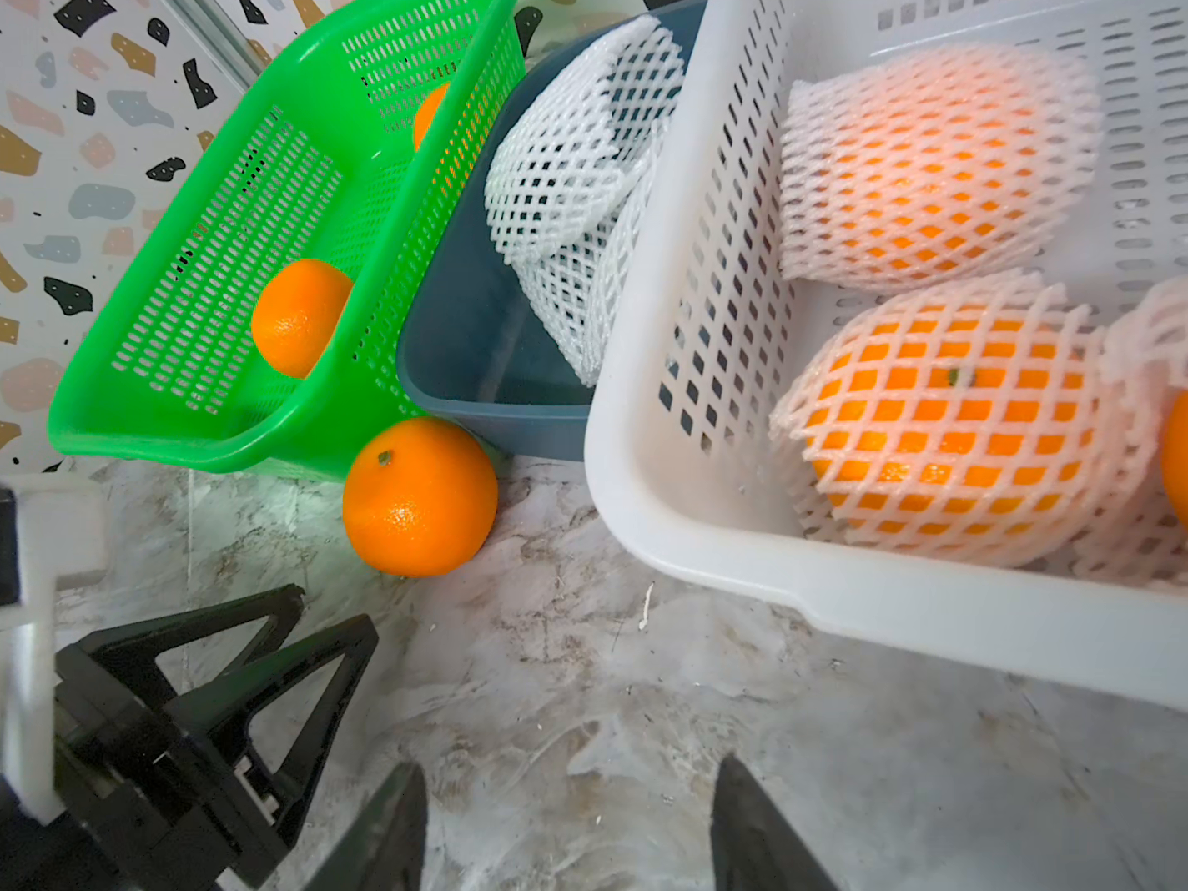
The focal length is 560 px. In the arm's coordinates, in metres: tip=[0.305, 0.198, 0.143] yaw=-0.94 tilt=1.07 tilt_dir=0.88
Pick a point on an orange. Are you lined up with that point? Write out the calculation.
Orange: at (421, 483)
Spot straight below the gripper: (725, 821)
Gap right in the image ≈ -0.106 m
Gap up in the image ≈ 0.121 m
Image right, in the arm's axes = (cos(yaw), sin(yaw)) = (cos(-0.94), sin(-0.94)) = (0.590, -0.808)
Image up, in the arm's axes = (-sin(yaw), cos(yaw)) = (0.808, 0.590)
Move = gap right * image right + gap up * image up = -0.106 * (0.590, -0.808) + 0.121 * (0.808, 0.590) = (0.035, 0.157) m
Target = tip + move = (0.305, 0.198) + (0.035, 0.157) = (0.340, 0.355) m
Distance to move = sqrt(0.035^2 + 0.157^2) = 0.161 m
Lined up (within 0.02 m)? 0.161 >= 0.02, so no
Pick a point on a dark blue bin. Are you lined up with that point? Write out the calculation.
Dark blue bin: at (482, 368)
Spot straight below the gripper: (725, 821)
Gap right in the image ≈ -0.103 m
Gap up in the image ≈ 0.209 m
Image right, in the arm's axes = (cos(yaw), sin(yaw)) = (cos(-0.94), sin(-0.94)) = (0.590, -0.808)
Image up, in the arm's axes = (-sin(yaw), cos(yaw)) = (0.808, 0.590)
Move = gap right * image right + gap up * image up = -0.103 * (0.590, -0.808) + 0.209 * (0.808, 0.590) = (0.108, 0.207) m
Target = tip + move = (0.305, 0.198) + (0.108, 0.207) = (0.413, 0.405) m
Distance to move = sqrt(0.108^2 + 0.207^2) = 0.233 m
Lined up (within 0.02 m)? 0.233 >= 0.02, so no
